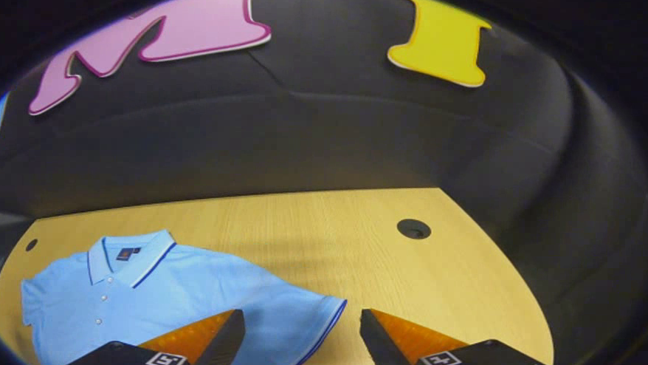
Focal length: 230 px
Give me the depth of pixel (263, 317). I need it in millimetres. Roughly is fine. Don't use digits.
One hundred seventy-three millimetres.
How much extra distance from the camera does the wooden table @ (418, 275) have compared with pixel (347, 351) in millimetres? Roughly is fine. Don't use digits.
Ninety-two millimetres.
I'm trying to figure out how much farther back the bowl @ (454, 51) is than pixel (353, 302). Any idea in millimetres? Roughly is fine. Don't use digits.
No bowl in view.
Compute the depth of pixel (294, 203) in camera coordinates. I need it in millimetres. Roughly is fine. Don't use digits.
Three hundred sixty-four millimetres.
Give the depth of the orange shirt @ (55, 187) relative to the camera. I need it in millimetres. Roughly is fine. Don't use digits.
Not in frame.
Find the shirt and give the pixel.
(175, 296)
